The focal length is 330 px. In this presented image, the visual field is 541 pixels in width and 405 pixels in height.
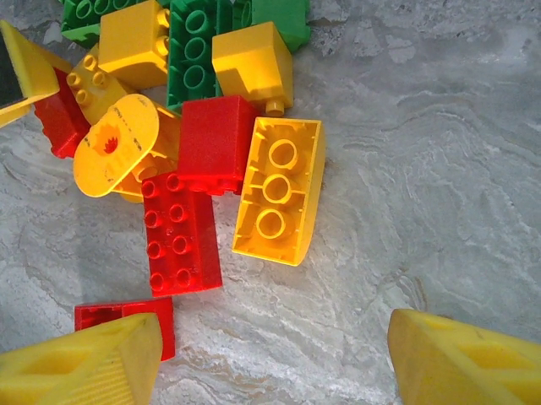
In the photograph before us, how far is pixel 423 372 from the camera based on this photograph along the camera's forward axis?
0.074 meters

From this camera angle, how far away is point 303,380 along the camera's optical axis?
0.156 m

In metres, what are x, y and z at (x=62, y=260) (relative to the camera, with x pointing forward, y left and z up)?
(0.222, 0.141, -0.039)

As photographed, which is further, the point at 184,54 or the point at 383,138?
the point at 184,54

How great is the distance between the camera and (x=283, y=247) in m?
0.145

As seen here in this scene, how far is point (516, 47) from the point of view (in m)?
0.140

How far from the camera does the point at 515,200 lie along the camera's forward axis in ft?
0.439

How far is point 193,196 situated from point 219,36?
7.9 centimetres

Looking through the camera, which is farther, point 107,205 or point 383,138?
point 107,205

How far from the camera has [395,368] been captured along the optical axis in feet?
0.296

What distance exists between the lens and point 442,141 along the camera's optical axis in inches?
5.76

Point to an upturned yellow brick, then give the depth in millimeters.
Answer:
(277, 191), 152 millimeters

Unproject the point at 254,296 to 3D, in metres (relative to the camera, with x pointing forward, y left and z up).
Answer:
(0.170, 0.009, -0.048)

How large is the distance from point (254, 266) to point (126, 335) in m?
0.099

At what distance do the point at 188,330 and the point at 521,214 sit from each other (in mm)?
168

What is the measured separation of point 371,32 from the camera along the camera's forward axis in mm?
164

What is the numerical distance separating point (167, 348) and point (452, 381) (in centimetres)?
15.0

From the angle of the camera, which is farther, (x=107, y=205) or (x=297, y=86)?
(x=107, y=205)
